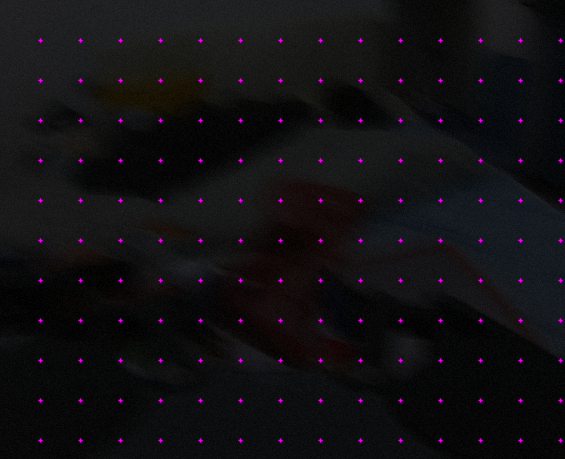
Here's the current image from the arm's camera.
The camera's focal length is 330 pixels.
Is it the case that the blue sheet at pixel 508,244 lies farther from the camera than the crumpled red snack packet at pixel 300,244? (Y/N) Y
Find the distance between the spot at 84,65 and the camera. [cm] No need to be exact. 168 centimetres
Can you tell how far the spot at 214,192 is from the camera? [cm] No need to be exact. 74 centimetres
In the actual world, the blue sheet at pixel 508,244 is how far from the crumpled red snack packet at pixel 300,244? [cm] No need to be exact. 66 centimetres
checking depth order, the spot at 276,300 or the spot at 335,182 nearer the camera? the spot at 276,300
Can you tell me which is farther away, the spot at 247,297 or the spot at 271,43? the spot at 271,43
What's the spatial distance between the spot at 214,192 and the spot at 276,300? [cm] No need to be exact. 65 centimetres
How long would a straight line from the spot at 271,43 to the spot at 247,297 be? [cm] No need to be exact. 193 centimetres
